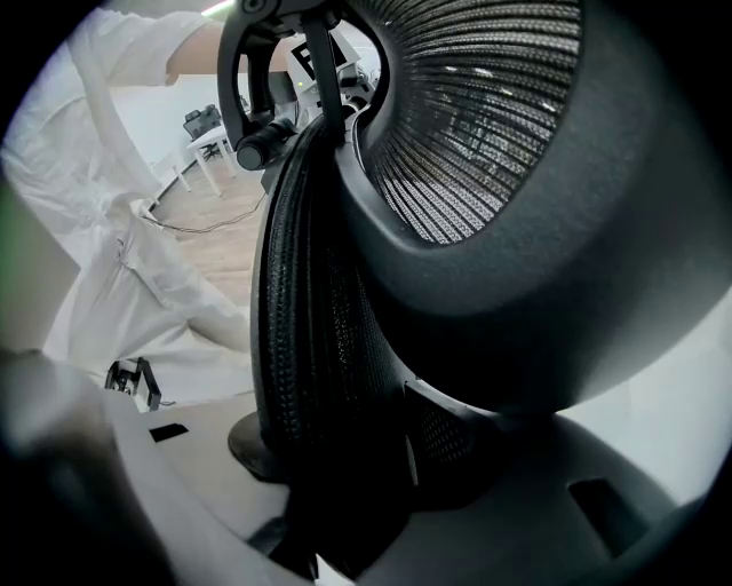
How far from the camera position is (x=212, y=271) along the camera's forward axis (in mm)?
1259

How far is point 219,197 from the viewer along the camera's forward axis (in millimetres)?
1723

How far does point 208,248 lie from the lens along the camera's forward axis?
53.72 inches
